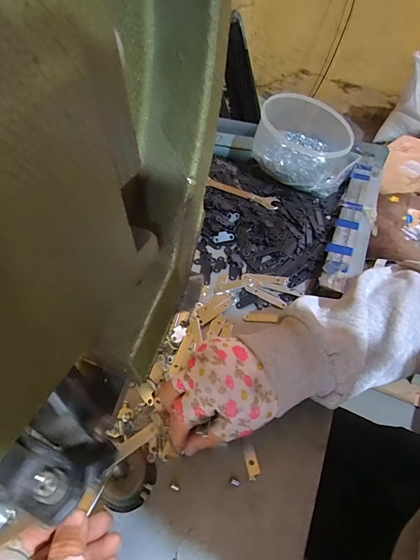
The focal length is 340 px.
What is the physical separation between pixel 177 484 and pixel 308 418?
0.430 feet

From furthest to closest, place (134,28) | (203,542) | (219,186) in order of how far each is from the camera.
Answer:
(219,186)
(203,542)
(134,28)

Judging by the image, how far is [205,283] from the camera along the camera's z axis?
427 mm

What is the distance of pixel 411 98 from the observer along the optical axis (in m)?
1.87

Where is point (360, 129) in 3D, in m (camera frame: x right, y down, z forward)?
(1.096, -1.092, 2.454)

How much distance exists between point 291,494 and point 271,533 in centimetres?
3.2

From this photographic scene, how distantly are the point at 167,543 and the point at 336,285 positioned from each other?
29.6 cm

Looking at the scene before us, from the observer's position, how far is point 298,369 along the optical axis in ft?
0.88

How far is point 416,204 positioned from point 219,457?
0.98 meters

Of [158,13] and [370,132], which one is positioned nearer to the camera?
[158,13]

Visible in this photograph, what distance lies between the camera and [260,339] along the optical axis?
29.5 centimetres

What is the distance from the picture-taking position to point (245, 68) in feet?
5.42

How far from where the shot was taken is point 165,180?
5.73 inches

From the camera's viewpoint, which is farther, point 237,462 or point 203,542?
point 237,462

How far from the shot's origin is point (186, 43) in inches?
5.02

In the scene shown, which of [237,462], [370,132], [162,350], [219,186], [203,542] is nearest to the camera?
[203,542]

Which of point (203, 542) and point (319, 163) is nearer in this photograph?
point (203, 542)

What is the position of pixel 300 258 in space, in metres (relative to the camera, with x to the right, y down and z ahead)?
(0.120, -0.029, 0.444)

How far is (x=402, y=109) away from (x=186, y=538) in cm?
234.0

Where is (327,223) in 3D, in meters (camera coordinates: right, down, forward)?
(0.173, -0.083, 0.494)

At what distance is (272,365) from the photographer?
269 millimetres

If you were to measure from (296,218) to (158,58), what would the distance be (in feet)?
1.29

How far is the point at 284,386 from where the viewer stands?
26.4 cm
